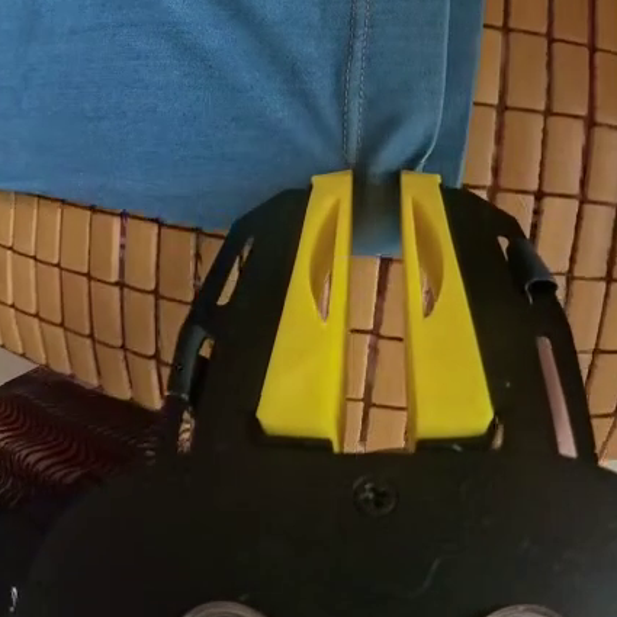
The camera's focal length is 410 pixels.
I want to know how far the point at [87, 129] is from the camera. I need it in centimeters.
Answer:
18.4 cm.
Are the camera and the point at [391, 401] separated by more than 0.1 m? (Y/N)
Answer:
Y.
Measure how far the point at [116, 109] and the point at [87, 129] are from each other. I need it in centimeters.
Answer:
2.3 cm.
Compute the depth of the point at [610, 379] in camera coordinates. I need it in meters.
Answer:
0.195 m.
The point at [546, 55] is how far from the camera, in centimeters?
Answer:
14.7 cm.
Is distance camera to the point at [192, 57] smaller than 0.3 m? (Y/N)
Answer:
Y.
